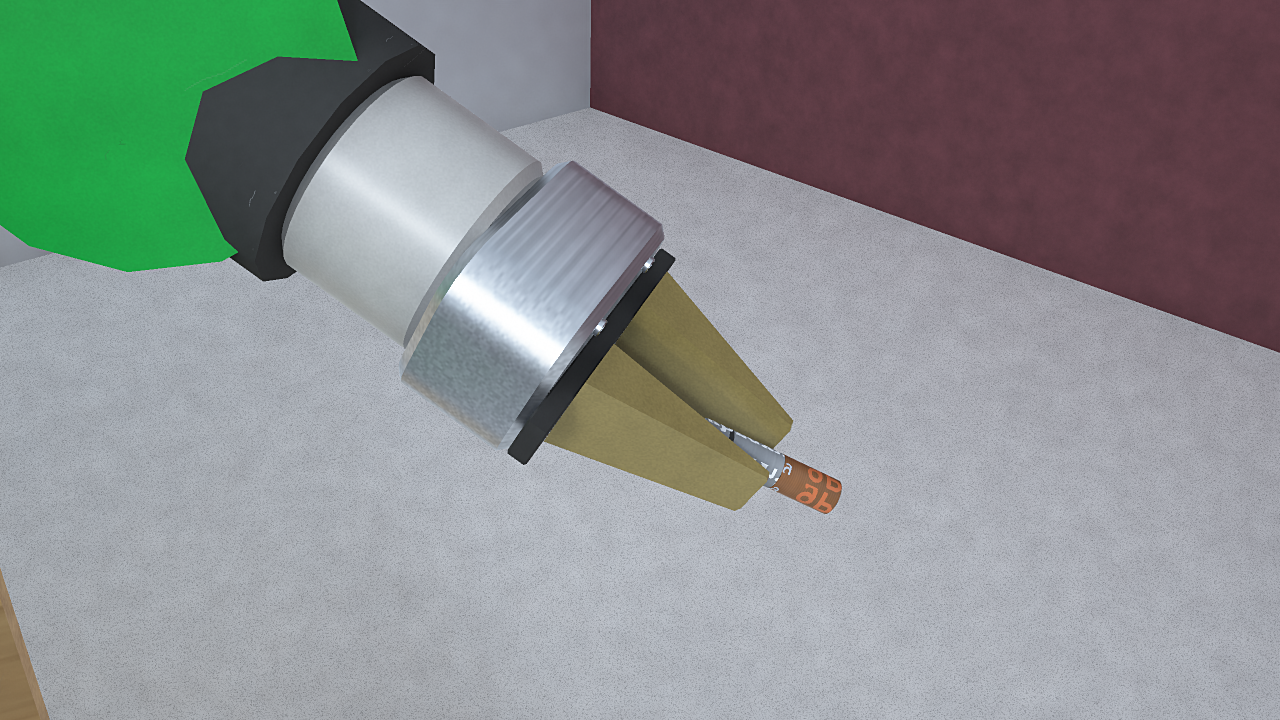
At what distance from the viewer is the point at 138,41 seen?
0.27 m

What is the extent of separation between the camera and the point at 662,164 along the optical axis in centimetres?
285.9

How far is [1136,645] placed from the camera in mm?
1434

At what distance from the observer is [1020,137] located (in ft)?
7.65

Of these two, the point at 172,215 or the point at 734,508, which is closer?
the point at 172,215

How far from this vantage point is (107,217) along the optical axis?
28.3cm

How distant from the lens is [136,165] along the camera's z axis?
0.916 ft

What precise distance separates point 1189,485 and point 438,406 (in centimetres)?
170.1

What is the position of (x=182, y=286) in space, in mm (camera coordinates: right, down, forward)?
(-887, -143, 2200)

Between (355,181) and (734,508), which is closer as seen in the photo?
(355,181)

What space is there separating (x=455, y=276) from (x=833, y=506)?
0.12m

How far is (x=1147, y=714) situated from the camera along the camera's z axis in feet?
4.38

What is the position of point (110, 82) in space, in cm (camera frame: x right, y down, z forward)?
(-12.5, -6.6, 26.8)

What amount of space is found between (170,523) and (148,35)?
1.45 m

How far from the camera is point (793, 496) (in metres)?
0.32

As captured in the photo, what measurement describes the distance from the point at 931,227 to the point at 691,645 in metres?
1.45

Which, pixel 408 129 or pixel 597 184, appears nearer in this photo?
pixel 408 129

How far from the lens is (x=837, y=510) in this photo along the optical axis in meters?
1.65

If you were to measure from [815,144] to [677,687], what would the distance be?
1678 millimetres

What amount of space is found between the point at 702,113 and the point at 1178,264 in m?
1.24

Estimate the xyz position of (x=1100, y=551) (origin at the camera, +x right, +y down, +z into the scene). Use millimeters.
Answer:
(646, 269, 1592)
